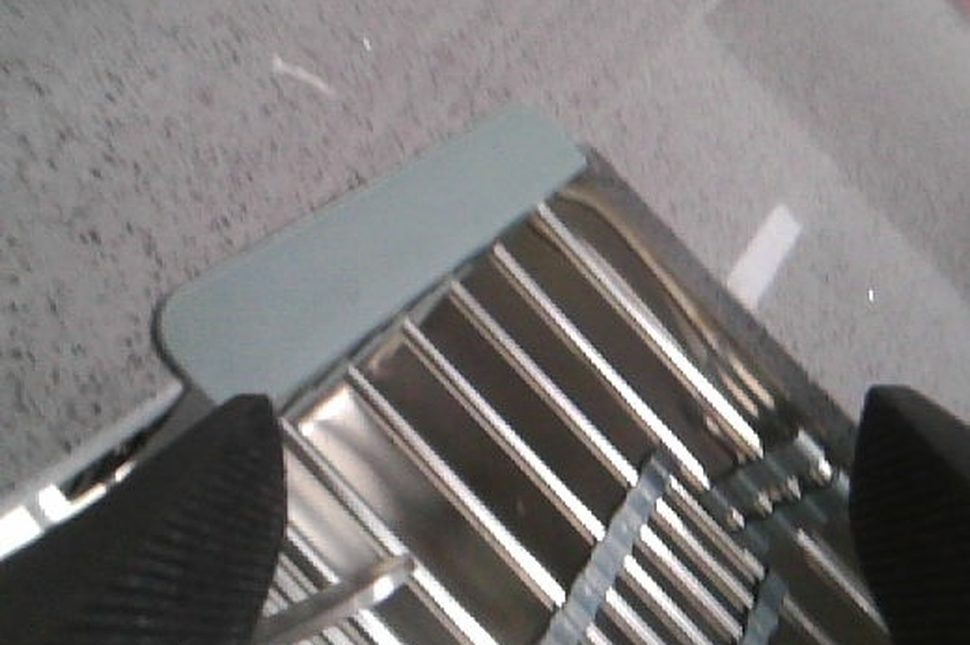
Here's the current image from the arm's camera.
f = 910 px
How close are the fingertips to the rack seen at (560, 394), distance-wise (millimetres)?
258 mm.
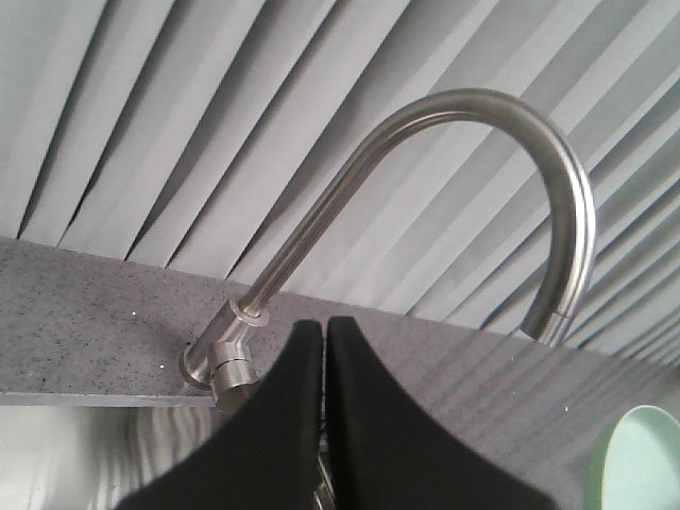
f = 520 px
How close are the fingertips to the plate seen at (643, 462), distance-wise (millimetres)?
449 mm.
